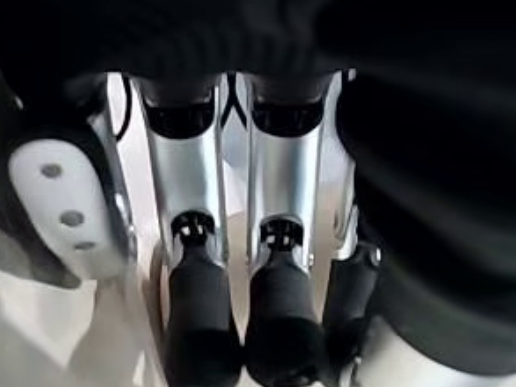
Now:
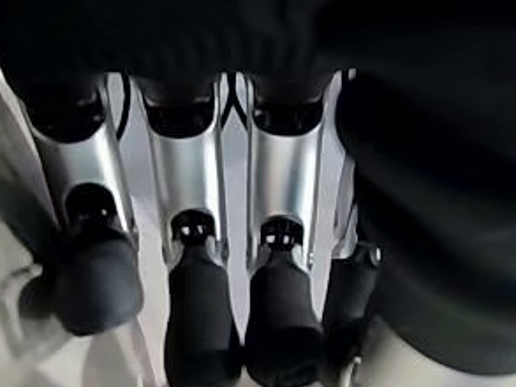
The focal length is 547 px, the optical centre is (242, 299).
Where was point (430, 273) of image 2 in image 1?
on the gripper
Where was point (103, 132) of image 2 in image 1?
on the gripper
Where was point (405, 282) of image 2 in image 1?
on the gripper
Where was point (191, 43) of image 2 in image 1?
on the gripper
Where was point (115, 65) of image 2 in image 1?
on the gripper
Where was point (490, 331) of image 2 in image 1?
on the gripper
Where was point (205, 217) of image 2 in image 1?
on the gripper
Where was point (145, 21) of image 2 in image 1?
on the gripper
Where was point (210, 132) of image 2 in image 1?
on the gripper
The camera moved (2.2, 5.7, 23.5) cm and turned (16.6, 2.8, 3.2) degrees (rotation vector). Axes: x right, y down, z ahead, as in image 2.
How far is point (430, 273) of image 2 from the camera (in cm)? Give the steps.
Same point in image 1: it moves with the camera, so can't triangulate
Depth ≈ 6.8 cm
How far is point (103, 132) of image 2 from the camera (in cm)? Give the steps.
Same point in image 1: it moves with the camera, so can't triangulate
Depth ≈ 11.4 cm
